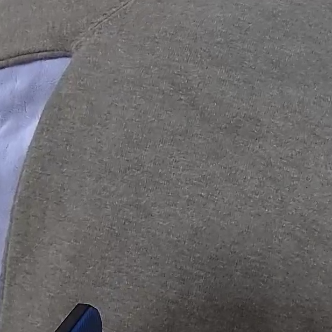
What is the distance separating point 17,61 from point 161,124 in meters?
0.168

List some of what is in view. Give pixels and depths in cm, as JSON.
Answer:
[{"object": "brown sweater", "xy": [275, 146], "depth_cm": 21.9}]

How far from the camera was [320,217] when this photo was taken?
0.661 feet

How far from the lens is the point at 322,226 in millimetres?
200

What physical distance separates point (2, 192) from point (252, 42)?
0.236 m

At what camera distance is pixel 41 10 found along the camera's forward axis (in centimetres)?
29.2

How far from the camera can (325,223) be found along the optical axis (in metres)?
0.200

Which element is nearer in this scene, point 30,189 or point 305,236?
point 305,236

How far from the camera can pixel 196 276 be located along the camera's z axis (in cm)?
21.1

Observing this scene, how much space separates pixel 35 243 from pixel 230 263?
0.151 meters

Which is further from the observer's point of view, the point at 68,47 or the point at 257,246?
the point at 68,47

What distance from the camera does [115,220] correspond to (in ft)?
0.760

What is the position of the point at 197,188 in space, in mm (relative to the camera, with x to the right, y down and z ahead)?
(21, 15, 225)

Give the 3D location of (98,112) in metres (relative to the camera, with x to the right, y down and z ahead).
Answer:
(-0.053, -0.041, 0.252)

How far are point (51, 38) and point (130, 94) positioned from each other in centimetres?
11.0

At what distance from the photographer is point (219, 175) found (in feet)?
0.732

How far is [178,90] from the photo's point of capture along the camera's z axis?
24.2 cm
